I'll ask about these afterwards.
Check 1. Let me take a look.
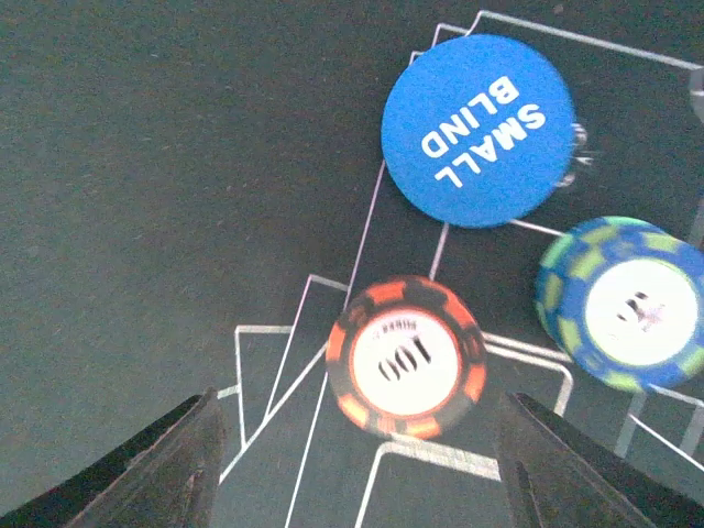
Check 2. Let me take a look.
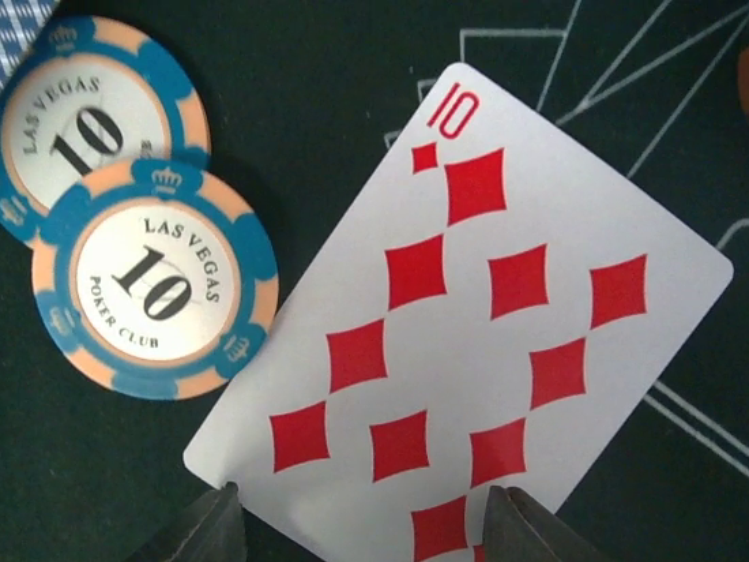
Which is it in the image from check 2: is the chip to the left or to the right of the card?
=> left
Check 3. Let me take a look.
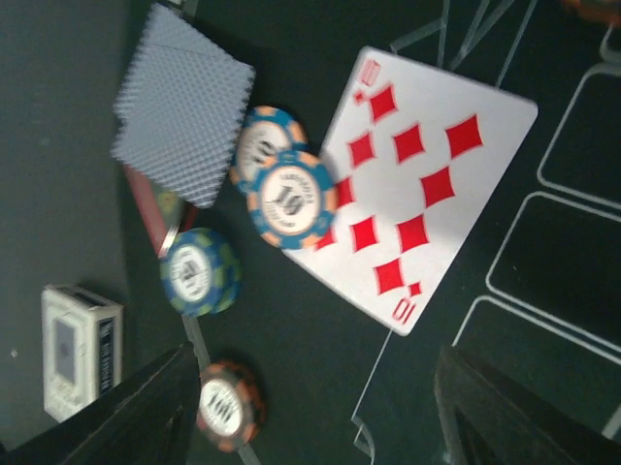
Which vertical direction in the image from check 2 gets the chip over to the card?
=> down
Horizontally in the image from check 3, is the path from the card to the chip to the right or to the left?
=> left
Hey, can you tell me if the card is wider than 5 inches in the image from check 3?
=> no
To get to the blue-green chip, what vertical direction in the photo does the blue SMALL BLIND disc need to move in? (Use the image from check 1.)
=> down
